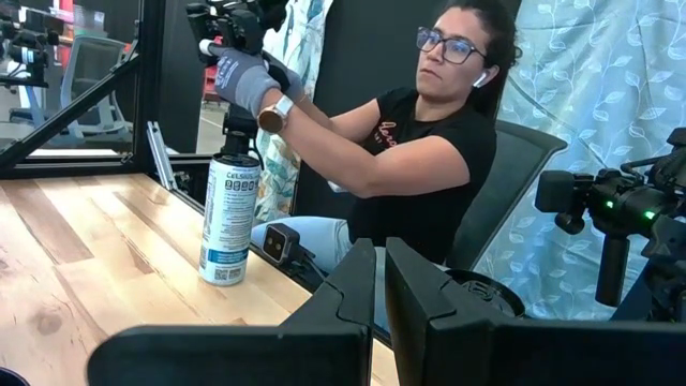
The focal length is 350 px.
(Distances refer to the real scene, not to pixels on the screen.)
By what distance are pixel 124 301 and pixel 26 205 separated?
0.957 ft

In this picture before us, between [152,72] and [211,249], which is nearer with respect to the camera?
[211,249]

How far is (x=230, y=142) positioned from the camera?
42.2 cm

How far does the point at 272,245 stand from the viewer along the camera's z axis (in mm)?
503

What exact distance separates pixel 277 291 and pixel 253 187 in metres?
0.139

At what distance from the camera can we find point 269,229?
508 mm

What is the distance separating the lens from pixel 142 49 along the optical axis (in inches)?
25.06

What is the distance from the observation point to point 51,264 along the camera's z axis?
39.7 centimetres

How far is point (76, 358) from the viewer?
29.3cm

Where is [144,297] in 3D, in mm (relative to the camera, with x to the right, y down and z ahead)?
(-224, 112, 382)

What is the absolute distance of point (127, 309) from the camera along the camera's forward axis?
1.178 ft

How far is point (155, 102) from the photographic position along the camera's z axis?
0.678 meters

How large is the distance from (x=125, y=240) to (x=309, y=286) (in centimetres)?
26.4

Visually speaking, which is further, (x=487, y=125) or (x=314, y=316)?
(x=487, y=125)

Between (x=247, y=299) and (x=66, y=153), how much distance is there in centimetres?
53.0

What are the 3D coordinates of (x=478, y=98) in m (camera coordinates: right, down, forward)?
(0.266, -0.196, 0.692)
